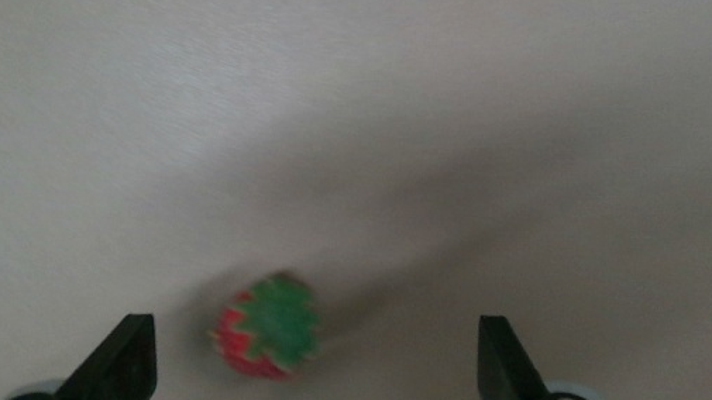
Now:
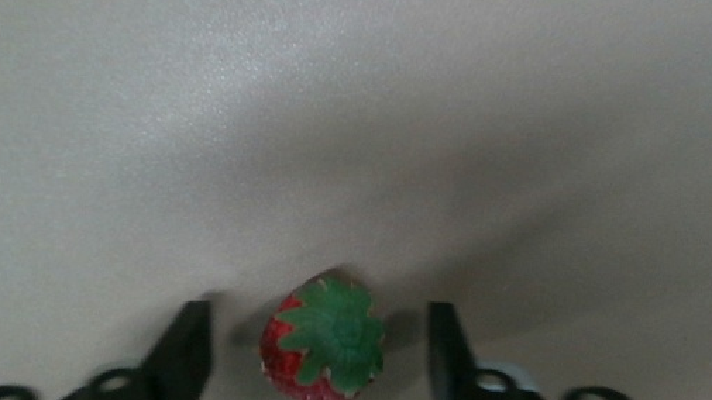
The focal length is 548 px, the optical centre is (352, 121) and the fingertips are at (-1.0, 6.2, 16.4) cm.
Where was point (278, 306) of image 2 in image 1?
[234, 298]
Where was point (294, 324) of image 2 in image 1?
[245, 312]
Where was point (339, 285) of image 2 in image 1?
[285, 284]
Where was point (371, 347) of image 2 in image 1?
[305, 333]
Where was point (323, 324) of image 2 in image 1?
[269, 313]
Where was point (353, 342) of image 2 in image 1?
[291, 329]
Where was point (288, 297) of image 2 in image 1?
[242, 292]
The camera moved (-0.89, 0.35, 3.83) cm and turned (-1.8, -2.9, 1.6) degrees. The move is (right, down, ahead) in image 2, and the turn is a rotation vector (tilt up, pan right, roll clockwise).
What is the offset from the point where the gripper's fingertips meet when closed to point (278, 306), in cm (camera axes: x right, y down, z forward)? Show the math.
In image 1: (234, 298)
Lens distortion: small
Corrected for the turn = (234, 298) rotated by (1.8, 2.9, -1.6) degrees = (268, 280)
Disparity in y = 280 - 306 = -26 px
Pixels from centre = 280 - 121 = 159 px
Depth = (focal length * move down - pixels from centre * move ahead) / disparity = (548 * 0.35 - 159 * 3.83) / (-26) = (191.8 - 608.97) / (-26) = -417.17 / (-26) = 16.0 cm
Right of the camera = (x - centre x) * depth / focal length = (278 - 352) * 16.0 / 548 = -2.2 cm
Down from the camera = (y - centre y) * depth / focal length = (306 - 121) * 16.0 / 548 = 5.4 cm
Offset = (right, down, depth) - fingertips = (-2.2, 5.4, 16.0) - (-1.0, 6.2, 16.4) = (-1.2, -0.8, -0.4) cm
Between the fingers? yes
